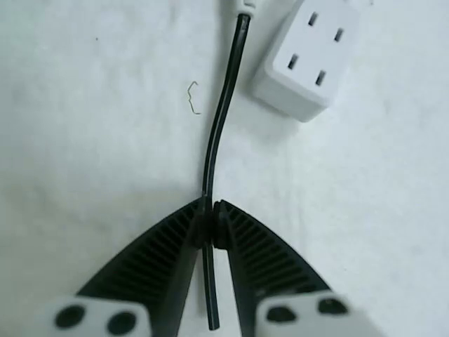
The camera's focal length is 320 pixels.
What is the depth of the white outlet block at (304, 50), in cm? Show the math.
Physical size: about 2.8 cm
Endpoints: (277, 35), (343, 72)
Size in pixels = sqrt((343 - 277)^2 + (72 - 35)^2) = 76 px
Distance from the camera = focal length * physical size / size in pixels = 320 * 2.8 / 76 = 11.8 cm
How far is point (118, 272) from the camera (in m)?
0.09
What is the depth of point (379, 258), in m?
0.15
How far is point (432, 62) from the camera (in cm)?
15.5
